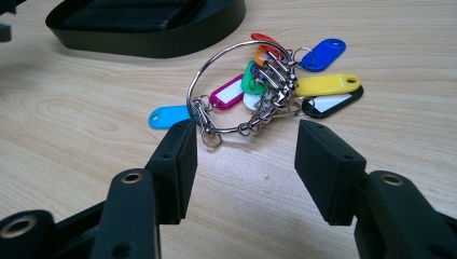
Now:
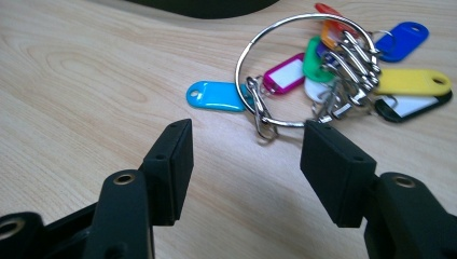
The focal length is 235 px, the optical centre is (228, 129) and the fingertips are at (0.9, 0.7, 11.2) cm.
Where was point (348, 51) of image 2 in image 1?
[271, 66]
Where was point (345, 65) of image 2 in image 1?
[268, 77]
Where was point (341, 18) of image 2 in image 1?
[267, 42]
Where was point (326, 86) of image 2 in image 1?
[259, 97]
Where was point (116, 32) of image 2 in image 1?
[95, 78]
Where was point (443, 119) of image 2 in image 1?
[357, 110]
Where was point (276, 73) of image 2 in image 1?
[221, 93]
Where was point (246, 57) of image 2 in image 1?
[196, 83]
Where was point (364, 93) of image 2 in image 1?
[284, 96]
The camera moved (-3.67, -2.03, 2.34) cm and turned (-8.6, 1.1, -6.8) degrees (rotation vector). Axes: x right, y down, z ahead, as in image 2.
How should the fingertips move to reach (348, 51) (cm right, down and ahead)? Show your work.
In image 1: (271, 66)
Lens distortion: small
Corrected for the turn = (271, 66) rotated by (8.6, -1.1, 6.8) degrees = (278, 32)
Shift in x = 278 - 348 = -70 px
Pixels from centre = 278 - 228 = 50 px
Depth = (focal length × move right - pixels from centre × move ahead) / shift = (235 × (-3.67) - 50 × 2.34) / (-70) = (-862.45 - 117) / (-70) = -979.45 / (-70) = 14.0 cm
Right of the camera = (x - centre x) × depth / focal length = (348 - 228) × 14.0 / 235 = 7.1 cm
Down from the camera = (y - centre y) × depth / focal length = (51 - 129) × 14.0 / 235 = -4.6 cm
Offset = (right, down, depth) - fingertips = (7.1, -4.6, 14.0) - (0.9, 0.7, 11.2) = (6.2, -5.3, 2.8) cm
If I closed now, would that point be between the fingertips? no
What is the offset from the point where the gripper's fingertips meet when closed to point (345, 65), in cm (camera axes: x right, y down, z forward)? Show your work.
In image 1: (268, 77)
Lens distortion: small
Corrected for the turn = (268, 77) rotated by (8.6, -1.1, 6.8) degrees = (273, 44)
Shift in x = 273 - 345 = -72 px
Pixels from centre = 273 - 228 = 45 px
Depth = (focal length × move right - pixels from centre × move ahead) / shift = (235 × (-3.67) - 45 × 2.34) / (-72) = (-862.45 - 105.3) / (-72) = -967.75 / (-72) = 13.4 cm
Right of the camera = (x - centre x) × depth / focal length = (345 - 228) × 13.4 / 235 = 6.7 cm
Down from the camera = (y - centre y) × depth / focal length = (65 - 129) × 13.4 / 235 = -3.6 cm
Offset = (right, down, depth) - fingertips = (6.7, -3.6, 13.4) - (0.9, 0.7, 11.2) = (5.8, -4.3, 2.2) cm
If I closed now, would that point be between the fingertips? no
